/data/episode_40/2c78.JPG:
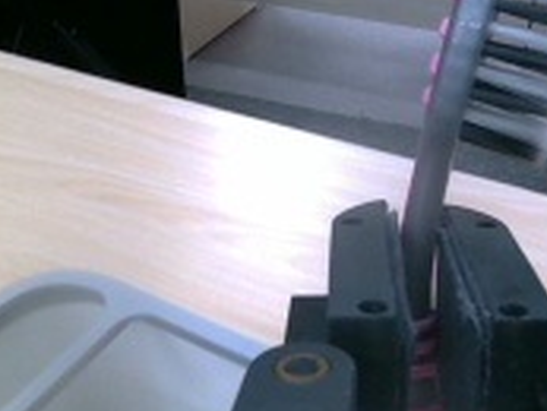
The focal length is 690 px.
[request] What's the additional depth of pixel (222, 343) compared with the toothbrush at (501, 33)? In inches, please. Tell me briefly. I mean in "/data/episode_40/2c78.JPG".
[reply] About 3.7in further away.
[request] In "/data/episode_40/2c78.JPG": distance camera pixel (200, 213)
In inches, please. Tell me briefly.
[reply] 16.0in, roughly.
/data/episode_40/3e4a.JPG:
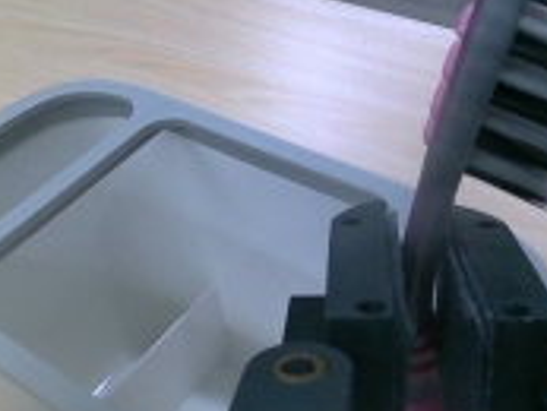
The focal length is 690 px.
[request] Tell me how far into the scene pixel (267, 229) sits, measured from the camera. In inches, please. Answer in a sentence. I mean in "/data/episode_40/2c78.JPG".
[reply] It's about 15.4in away.
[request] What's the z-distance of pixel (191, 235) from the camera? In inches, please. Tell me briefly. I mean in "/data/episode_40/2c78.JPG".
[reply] 15.4in from the camera.
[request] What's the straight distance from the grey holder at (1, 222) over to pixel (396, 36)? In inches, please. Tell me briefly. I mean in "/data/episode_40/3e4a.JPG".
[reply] 11.7in
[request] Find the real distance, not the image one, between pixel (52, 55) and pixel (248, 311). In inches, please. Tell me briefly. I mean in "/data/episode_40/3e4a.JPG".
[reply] Somewhere around 10.6in.
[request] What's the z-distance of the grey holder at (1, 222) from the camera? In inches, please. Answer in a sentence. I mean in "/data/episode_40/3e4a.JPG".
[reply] The camera is 6.3in from the grey holder at (1, 222).
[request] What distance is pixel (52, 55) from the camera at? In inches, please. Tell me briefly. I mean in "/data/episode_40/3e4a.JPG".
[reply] Close to 17.1in.
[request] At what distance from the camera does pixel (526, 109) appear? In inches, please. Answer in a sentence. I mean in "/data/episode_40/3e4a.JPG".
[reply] I'd say 3.4in.
